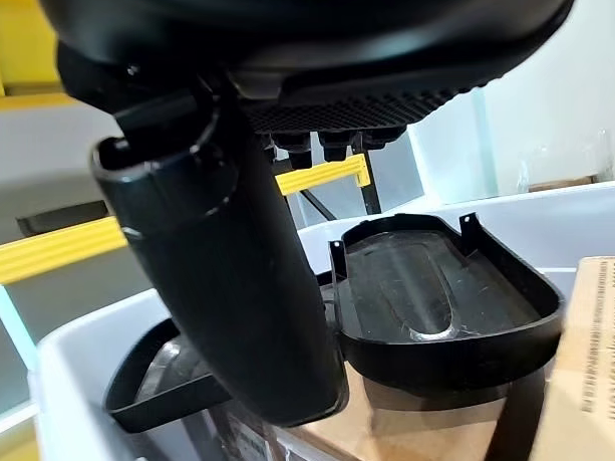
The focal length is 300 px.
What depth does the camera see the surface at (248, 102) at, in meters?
0.062
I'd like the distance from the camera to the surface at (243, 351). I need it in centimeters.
6.7
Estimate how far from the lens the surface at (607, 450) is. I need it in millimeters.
108
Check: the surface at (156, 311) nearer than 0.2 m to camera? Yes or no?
No
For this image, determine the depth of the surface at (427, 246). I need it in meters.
0.333
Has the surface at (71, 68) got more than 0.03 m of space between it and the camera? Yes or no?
Yes
